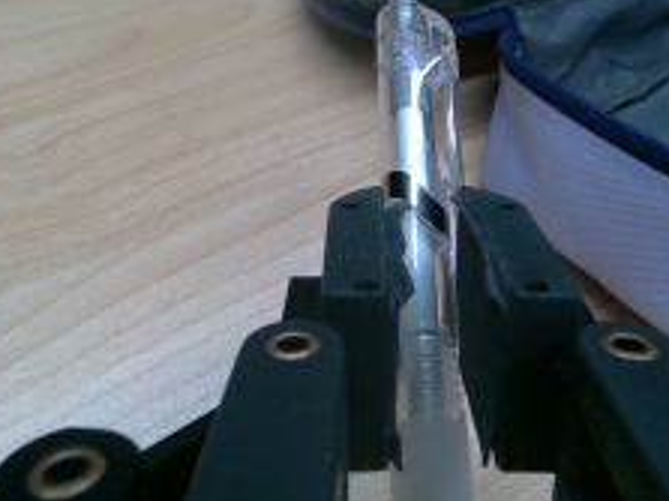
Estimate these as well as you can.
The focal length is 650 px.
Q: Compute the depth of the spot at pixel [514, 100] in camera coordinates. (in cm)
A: 16.8 cm.
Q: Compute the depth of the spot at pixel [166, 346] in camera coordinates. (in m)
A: 0.156 m.
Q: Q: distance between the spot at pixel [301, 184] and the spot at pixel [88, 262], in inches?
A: 2.4 in.
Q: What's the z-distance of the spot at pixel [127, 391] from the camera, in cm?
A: 14.9 cm.
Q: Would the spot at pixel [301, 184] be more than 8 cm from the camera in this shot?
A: Yes.
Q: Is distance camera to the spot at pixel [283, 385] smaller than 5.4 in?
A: Yes.
